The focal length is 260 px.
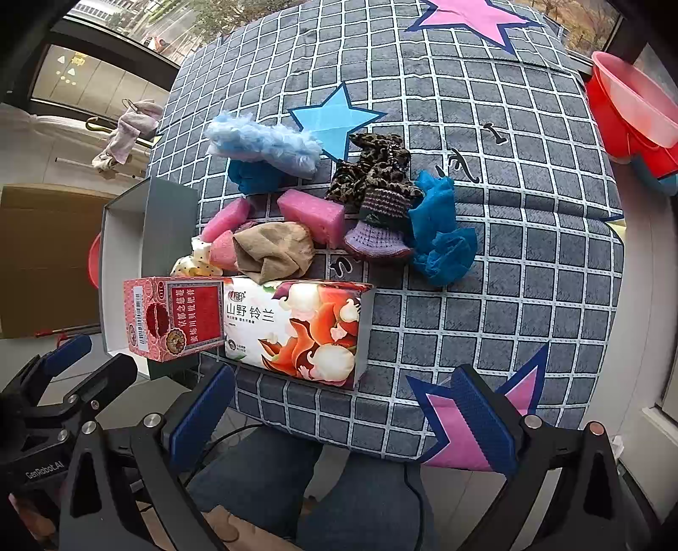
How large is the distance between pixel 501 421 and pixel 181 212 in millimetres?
422

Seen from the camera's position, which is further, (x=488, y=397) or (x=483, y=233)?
(x=483, y=233)

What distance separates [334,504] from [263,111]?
1.879 feet

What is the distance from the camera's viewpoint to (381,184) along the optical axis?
0.214 metres

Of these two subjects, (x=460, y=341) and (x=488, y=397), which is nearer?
(x=488, y=397)

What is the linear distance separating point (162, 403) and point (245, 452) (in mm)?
1073

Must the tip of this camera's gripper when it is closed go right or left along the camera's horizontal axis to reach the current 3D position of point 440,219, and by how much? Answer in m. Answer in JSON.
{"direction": "right", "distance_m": 0.081}

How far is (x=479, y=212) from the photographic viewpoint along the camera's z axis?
0.766ft

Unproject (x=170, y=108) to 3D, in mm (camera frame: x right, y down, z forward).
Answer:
(-385, -410, 387)

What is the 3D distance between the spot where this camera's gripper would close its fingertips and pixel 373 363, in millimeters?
160

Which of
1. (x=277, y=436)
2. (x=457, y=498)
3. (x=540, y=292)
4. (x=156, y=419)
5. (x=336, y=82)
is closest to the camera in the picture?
(x=156, y=419)

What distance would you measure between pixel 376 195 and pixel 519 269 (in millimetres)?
165

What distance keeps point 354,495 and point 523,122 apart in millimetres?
523

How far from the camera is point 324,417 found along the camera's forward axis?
11.47 inches

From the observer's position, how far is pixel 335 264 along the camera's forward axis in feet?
0.946

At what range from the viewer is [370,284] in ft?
0.868

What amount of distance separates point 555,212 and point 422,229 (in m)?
0.169

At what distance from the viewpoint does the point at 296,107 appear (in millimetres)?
295

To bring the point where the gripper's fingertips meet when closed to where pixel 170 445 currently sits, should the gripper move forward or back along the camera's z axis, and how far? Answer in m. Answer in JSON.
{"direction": "back", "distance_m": 0.072}

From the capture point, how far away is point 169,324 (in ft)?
0.660

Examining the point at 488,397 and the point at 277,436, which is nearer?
the point at 488,397

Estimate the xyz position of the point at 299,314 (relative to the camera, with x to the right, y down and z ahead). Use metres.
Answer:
(-0.038, 0.022, 0.232)

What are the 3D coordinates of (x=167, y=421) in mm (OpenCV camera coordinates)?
(-59, 44, 66)

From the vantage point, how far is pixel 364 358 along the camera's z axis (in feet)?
0.846

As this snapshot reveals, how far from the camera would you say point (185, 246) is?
34.1cm

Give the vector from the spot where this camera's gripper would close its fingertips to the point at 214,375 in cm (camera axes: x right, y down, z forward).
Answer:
(-5.3, -0.2, -3.5)

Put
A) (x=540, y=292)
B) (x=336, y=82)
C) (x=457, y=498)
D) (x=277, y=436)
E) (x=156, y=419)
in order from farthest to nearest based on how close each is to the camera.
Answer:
(x=457, y=498)
(x=277, y=436)
(x=336, y=82)
(x=540, y=292)
(x=156, y=419)
